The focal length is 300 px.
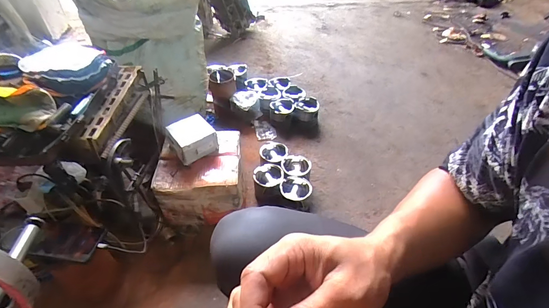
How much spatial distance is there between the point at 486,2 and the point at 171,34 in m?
2.232

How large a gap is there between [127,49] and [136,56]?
0.033 metres

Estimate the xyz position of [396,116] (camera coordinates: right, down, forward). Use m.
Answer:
(0.491, -0.151, 1.229)

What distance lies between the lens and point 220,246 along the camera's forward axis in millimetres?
358

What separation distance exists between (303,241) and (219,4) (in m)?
1.763

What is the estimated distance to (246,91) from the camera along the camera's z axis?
4.037 feet

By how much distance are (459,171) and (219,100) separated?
99.3 cm

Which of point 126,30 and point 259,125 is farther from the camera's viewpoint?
point 259,125

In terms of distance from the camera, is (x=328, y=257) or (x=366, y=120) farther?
(x=366, y=120)

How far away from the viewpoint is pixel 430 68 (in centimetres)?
150.7

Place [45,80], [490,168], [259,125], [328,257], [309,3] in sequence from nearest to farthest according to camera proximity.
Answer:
1. [328,257]
2. [490,168]
3. [45,80]
4. [259,125]
5. [309,3]

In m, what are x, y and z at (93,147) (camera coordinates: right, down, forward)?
(-0.365, -0.013, 0.612)

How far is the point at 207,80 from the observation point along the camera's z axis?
1.217 metres

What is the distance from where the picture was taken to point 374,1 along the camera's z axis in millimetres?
2139

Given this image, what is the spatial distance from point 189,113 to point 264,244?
94.2 cm

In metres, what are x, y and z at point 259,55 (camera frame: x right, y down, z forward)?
(-0.080, -0.541, 1.666)

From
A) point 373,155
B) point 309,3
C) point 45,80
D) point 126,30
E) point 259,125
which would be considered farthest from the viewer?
point 309,3

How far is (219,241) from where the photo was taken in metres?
0.361

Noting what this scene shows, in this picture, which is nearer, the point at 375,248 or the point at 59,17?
the point at 375,248

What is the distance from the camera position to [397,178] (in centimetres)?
98.4

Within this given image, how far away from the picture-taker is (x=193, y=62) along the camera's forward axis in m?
1.111

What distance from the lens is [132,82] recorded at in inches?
30.84

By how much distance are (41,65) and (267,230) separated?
0.679m
